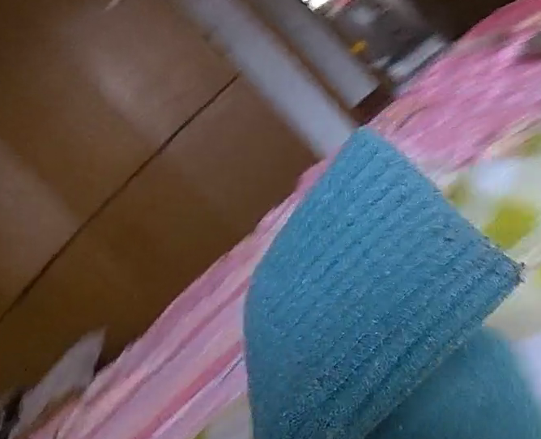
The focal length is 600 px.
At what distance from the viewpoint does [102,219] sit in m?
2.216

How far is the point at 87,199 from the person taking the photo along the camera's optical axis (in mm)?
2202

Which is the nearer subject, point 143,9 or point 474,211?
point 474,211

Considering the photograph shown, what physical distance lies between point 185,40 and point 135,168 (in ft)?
1.675

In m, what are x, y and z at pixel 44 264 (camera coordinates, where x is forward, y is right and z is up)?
(2.216, -0.867, -0.150)

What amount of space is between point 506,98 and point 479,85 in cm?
14.5

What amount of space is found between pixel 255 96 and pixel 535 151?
1.814 metres

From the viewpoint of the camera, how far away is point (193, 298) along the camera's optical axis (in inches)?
44.33

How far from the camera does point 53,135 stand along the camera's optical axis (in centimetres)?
215.8

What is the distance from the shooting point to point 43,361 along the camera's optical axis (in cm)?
226.6

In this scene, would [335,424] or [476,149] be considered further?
[476,149]

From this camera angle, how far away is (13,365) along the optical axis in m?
2.258

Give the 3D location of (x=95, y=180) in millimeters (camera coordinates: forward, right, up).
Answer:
(2197, -650, 160)

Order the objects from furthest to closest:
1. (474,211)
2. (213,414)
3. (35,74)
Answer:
(35,74) > (213,414) > (474,211)

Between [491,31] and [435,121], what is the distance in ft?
1.101

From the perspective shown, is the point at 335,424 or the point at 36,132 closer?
the point at 335,424

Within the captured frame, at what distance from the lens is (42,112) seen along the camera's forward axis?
7.028 feet

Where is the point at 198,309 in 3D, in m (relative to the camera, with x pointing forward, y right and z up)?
(1.000, -0.120, -0.149)

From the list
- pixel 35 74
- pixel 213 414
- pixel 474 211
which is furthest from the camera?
pixel 35 74

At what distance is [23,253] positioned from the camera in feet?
7.224

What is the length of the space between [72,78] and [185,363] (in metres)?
1.643

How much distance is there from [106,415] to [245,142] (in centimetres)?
146.5

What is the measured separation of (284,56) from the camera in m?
2.651
